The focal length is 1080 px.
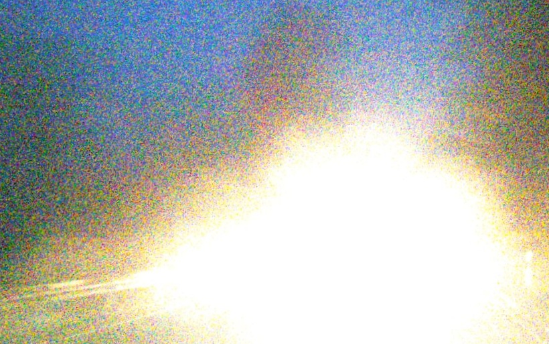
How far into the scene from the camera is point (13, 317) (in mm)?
24230

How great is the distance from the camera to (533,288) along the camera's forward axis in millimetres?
26865

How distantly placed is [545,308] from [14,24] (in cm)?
1309

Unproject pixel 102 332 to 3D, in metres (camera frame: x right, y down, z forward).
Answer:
(-2.82, 2.54, 18.37)

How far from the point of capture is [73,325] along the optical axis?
19579mm

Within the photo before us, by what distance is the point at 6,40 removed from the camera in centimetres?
2474

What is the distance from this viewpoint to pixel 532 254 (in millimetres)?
27331

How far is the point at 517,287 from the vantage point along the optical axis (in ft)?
89.8

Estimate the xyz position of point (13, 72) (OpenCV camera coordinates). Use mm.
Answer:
(-5644, -2061, 24928)

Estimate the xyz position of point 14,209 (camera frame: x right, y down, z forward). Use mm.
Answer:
(-5535, 793, 24295)

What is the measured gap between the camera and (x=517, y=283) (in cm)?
2753

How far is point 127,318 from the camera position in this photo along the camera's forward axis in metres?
19.9

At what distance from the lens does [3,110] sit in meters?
24.4
